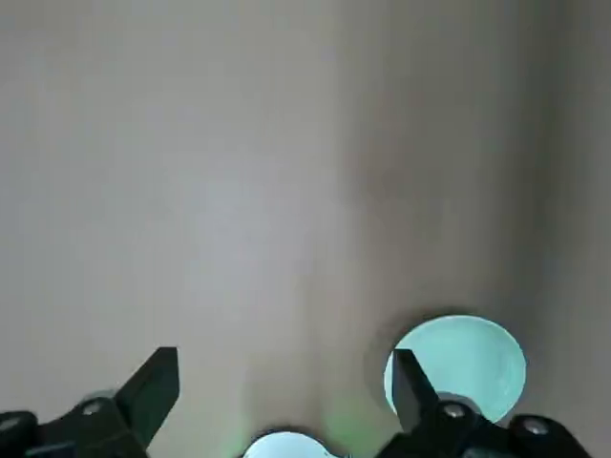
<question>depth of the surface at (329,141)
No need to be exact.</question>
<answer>About 46 centimetres from the camera.</answer>
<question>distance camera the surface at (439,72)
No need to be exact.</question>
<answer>Looks like 44 centimetres.</answer>
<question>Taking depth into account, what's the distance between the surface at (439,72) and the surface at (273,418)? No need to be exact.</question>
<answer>Approximately 54 centimetres.</answer>
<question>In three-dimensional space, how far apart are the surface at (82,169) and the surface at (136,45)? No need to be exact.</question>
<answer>About 17 centimetres, straight-line.</answer>
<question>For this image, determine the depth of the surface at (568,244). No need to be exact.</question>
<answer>Somewhere near 48 centimetres.</answer>
